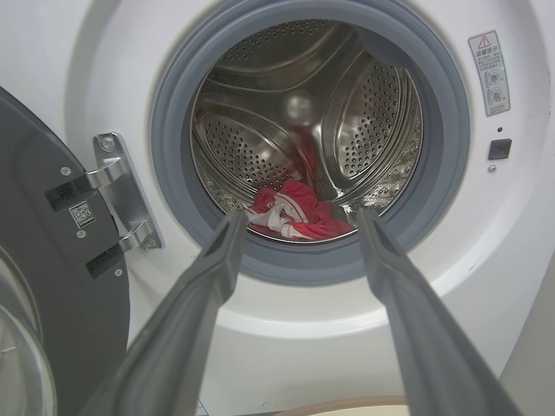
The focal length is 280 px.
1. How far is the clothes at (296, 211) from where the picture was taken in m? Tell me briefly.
0.702 m or so.
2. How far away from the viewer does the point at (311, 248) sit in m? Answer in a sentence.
That's 0.450 m.
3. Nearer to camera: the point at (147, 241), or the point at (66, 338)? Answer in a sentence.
I'd say the point at (66, 338).
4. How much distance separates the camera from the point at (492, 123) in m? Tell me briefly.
Approximately 0.278 m.
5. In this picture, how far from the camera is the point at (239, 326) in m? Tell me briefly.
Looks like 0.419 m.
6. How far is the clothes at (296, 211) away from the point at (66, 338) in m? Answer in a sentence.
The distance is about 0.501 m.
